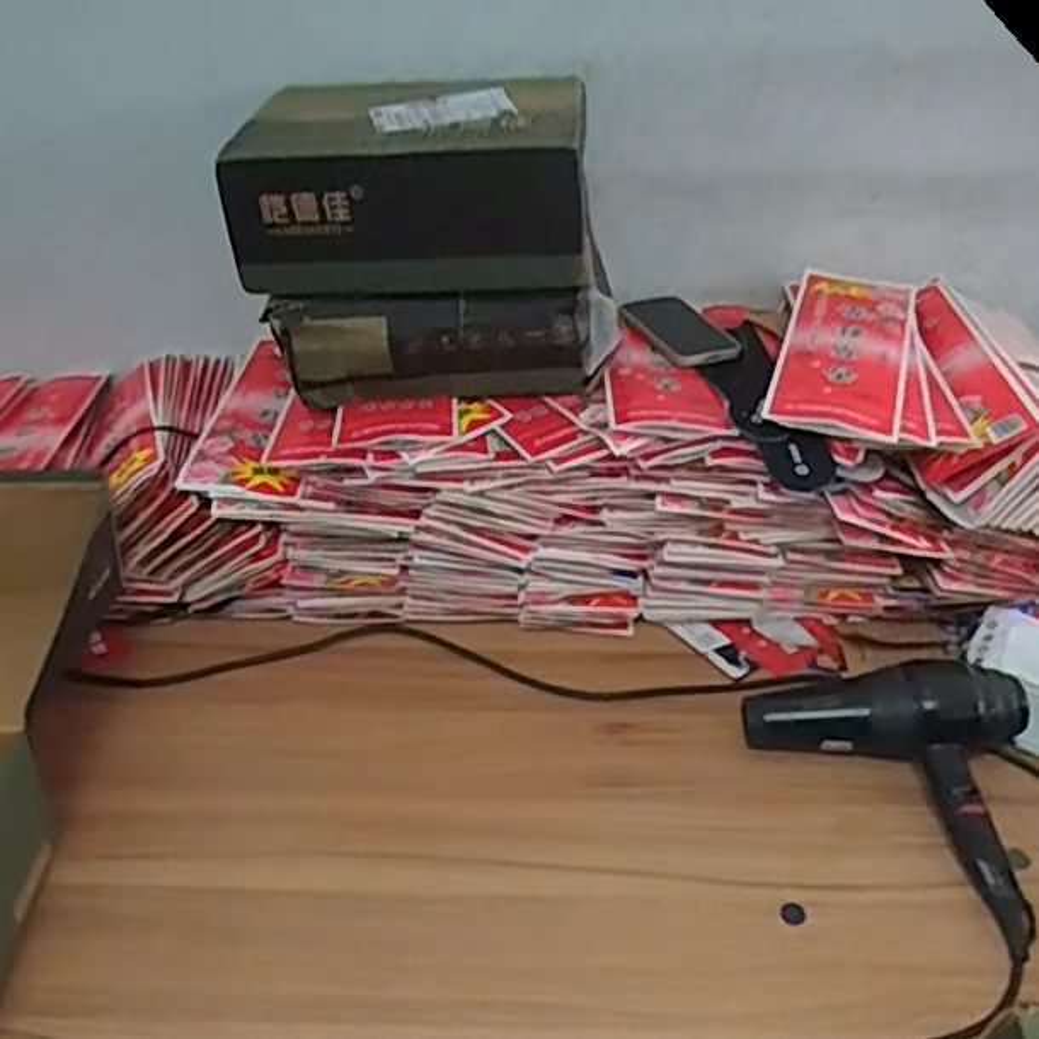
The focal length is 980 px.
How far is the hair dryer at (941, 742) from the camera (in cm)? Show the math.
Edges: (743, 699), (1034, 935)
Real size ≈ 31.9 cm
Apparent size = √((1034 - 743)² + (935 - 699)²) = 375 px
Distance from the camera = focal length · real size / apparent size = 980 · 31.9 / 375 = 83.4 cm
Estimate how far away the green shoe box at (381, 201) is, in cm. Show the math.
Edges: (220, 194), (586, 183)
Real size ≈ 34.8 cm
Apparent size = √((586 - 220)² + (194 - 183)²) = 366 px
Distance from the camera = focal length · real size / apparent size = 980 · 34.8 / 366 = 93.2 cm
